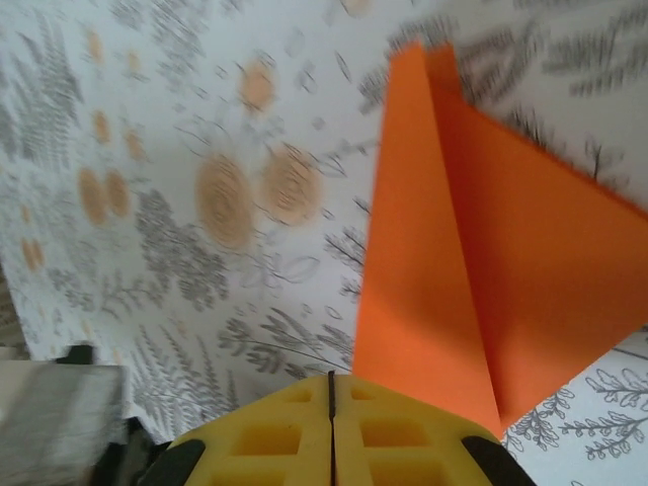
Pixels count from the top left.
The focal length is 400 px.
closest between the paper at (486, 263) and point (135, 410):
paper at (486, 263)
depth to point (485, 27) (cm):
9
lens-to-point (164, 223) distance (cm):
21
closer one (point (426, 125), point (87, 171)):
point (426, 125)
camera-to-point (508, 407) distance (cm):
10
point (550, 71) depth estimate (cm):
9
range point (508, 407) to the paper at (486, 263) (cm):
4
